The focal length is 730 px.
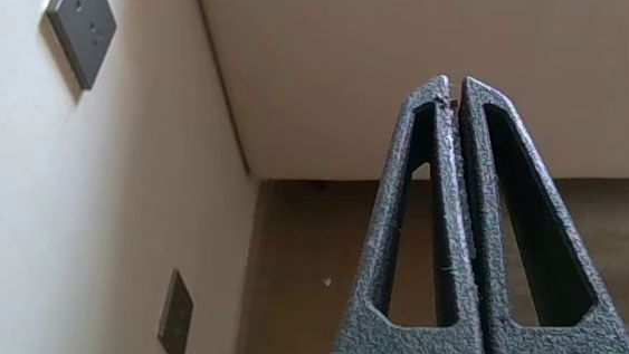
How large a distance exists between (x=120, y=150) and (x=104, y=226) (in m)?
0.075

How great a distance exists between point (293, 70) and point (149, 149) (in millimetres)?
321

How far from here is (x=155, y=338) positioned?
2.623 ft

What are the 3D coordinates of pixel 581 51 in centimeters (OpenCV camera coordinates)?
(36.6, -17.1, 96.2)

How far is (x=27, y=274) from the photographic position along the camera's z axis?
1.748ft

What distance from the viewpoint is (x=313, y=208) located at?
137.9cm

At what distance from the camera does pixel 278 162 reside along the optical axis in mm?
1199

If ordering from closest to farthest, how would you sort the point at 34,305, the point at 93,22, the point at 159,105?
the point at 34,305 → the point at 93,22 → the point at 159,105

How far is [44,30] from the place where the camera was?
1.798 ft

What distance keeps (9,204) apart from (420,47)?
2.017ft

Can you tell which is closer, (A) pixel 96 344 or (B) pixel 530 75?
(A) pixel 96 344

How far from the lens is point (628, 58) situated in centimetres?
96.3

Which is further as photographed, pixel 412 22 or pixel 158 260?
pixel 412 22

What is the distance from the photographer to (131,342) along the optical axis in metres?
0.726

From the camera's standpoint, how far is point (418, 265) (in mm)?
1272

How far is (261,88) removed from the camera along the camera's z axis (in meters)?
1.067

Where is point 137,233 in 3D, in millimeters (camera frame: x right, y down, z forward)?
(-171, 55, 743)

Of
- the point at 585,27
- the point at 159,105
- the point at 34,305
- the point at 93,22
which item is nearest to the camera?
the point at 34,305

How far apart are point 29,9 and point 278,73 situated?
0.531 m

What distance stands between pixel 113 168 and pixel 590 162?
2.557 ft

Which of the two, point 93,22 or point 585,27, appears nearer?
point 93,22

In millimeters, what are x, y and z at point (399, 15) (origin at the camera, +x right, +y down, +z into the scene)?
(111, -210, 935)

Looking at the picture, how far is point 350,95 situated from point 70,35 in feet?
1.784
